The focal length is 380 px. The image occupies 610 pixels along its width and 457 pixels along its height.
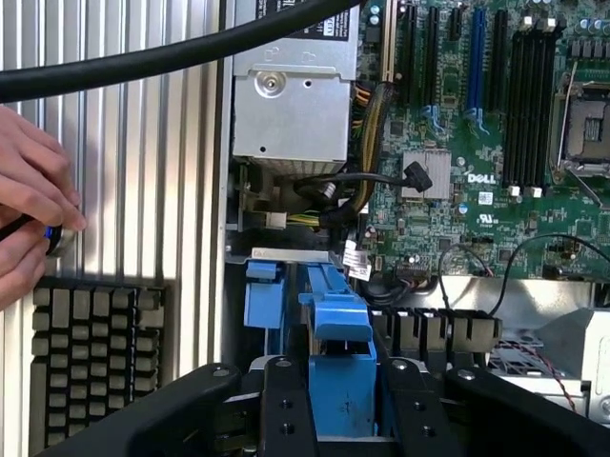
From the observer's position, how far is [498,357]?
12.58 inches

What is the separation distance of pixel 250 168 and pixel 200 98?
17.3 centimetres

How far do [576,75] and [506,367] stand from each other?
0.275m

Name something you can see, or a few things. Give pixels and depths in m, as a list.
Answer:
- blue carrier (338, 367): 0.113 m
- keyboard (95, 352): 0.351 m

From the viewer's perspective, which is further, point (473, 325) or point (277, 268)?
point (473, 325)

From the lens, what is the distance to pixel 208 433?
9.5 cm

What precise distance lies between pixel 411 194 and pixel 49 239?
0.346 m

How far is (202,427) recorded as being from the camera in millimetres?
93

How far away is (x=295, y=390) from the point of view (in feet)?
0.304

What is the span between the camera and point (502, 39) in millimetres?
338

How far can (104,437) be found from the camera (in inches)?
2.96

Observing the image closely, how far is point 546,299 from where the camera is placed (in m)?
0.373

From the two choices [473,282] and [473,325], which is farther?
[473,282]

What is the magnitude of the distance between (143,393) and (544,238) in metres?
0.412

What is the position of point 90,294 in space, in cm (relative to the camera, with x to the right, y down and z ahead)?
(-20.2, 5.8, 34.9)

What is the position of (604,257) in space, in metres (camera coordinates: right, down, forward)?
(0.271, 0.023, 0.335)

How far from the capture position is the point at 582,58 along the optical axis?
1.129 ft

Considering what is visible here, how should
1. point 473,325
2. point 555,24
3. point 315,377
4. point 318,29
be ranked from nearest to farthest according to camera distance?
point 315,377
point 318,29
point 473,325
point 555,24
